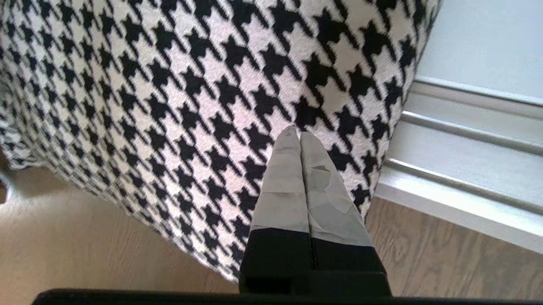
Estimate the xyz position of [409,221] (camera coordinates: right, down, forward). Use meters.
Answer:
(0.146, 0.074, 0.296)

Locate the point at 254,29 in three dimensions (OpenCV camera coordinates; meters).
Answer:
(-0.009, -0.058, 0.128)

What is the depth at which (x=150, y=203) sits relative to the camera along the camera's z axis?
193mm

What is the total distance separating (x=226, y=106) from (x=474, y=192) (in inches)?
7.98

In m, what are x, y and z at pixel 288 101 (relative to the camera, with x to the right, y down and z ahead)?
(0.007, -0.025, 0.132)

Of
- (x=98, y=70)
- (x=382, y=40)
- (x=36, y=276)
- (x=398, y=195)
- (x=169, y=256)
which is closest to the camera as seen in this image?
(x=382, y=40)

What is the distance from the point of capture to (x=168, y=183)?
0.572ft

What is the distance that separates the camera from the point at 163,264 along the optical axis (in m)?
0.438

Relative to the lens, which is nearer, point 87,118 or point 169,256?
point 87,118

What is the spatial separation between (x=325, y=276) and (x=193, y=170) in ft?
0.384

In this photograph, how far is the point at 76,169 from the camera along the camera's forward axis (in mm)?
227

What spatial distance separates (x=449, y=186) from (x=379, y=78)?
5.56 inches

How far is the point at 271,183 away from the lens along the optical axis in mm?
93

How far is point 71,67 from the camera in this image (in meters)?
0.185

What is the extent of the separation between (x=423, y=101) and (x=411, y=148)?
38mm

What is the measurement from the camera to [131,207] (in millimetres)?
212

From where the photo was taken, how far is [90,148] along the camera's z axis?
7.94 inches

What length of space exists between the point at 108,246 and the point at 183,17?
494mm

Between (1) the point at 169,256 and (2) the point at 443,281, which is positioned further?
(1) the point at 169,256

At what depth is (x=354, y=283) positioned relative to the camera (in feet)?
0.204

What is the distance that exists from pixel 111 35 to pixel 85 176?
0.417ft

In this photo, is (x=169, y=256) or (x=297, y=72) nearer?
(x=297, y=72)

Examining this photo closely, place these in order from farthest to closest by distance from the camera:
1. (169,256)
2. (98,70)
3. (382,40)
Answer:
(169,256) → (98,70) → (382,40)
